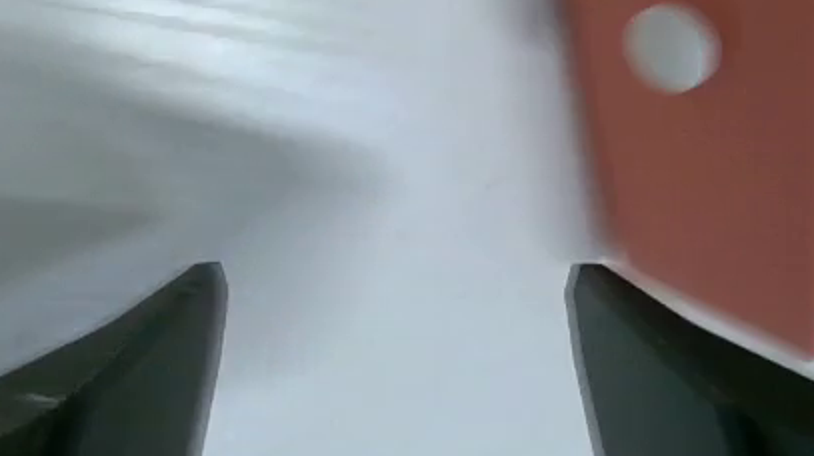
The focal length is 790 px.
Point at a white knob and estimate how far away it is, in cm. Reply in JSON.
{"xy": [673, 47], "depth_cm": 18.5}
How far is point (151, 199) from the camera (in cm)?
16.0
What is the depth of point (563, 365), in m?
0.254
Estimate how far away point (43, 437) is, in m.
0.074
